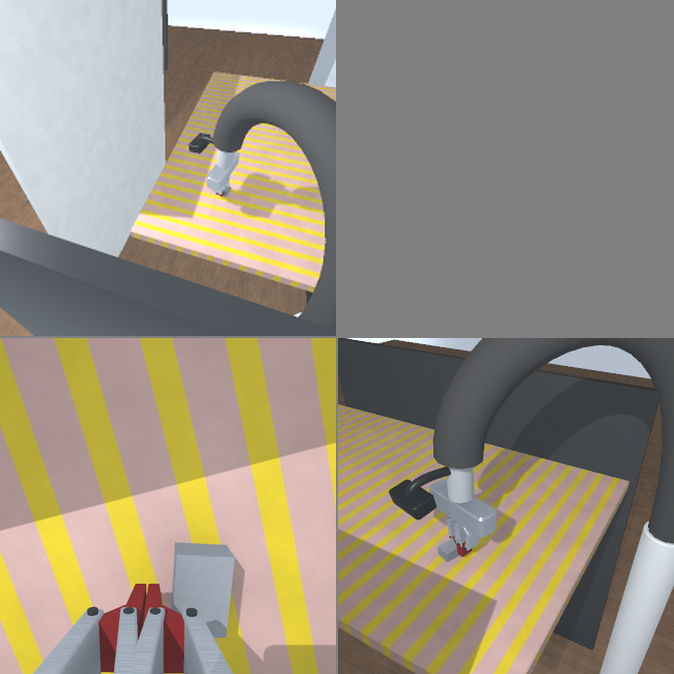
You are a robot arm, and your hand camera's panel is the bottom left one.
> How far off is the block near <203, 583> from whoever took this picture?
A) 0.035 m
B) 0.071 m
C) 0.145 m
C
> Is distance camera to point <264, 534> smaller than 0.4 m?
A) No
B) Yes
B
